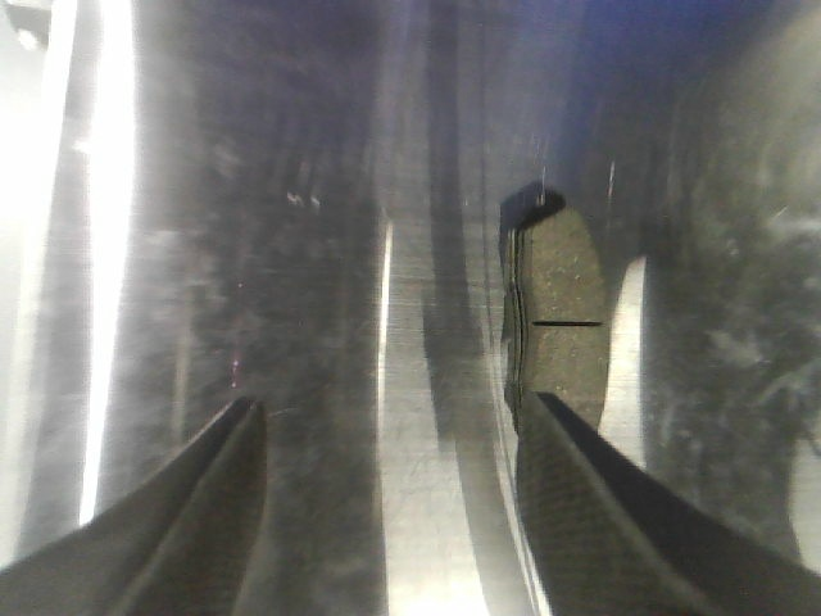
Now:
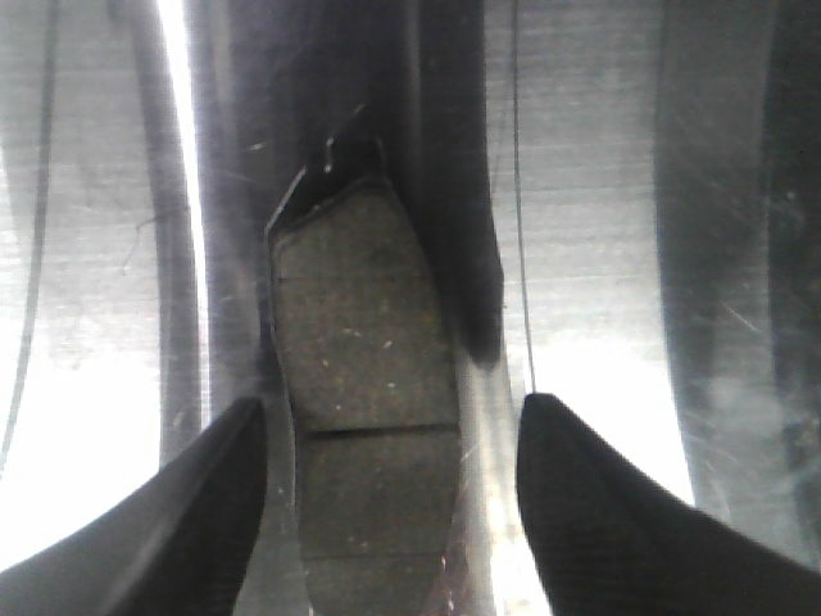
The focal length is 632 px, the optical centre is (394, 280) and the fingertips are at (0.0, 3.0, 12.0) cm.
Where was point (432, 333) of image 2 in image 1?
[597, 273]
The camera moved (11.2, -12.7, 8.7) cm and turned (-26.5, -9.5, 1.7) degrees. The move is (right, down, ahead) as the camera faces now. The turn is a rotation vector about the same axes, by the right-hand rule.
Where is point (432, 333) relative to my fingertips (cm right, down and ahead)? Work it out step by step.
Same point in image 1: (597, 273)
Lens distortion: small
Without the rotation = (597, 273) rotated by (26.5, 9.5, -1.7) degrees = (754, -68)
Disparity in y = -68 − 333 = -401 px
Pixels from centre = -68 − 280 = -348 px
Depth = (focal length × move down − pixels from centre × move ahead) / disparity = (632 × (-12.7) − (-348) × 8.7) / (-401) = (-8026.4 − (-3027.6)) / (-401) = -4998.8 / (-401) = 12.5 cm
Right of the camera = (x − centre x) × depth / focal length = (432 − 394) × 12.5 / 632 = 0.8 cm
Down from the camera = (y − centre y) × depth / focal length = (333 − 280) × 12.5 / 632 = 1.0 cm
Offset = (right, down, depth) − fingertips = (0.8, 1.0, 12.5) − (0.0, 3.0, 12.0) = (0.8, -2.0, 0.5) cm
Is that point where the fingertips would close? maybe
